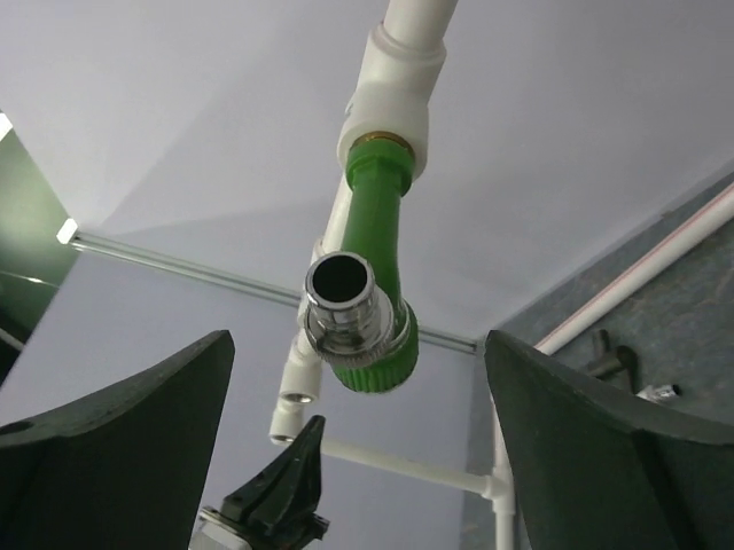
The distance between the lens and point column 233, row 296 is 103.3 centimetres.
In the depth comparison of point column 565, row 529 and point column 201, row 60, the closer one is point column 565, row 529.
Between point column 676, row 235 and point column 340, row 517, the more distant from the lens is point column 340, row 517.
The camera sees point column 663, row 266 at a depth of 51.9 centimetres.
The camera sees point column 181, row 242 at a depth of 93.7 centimetres.
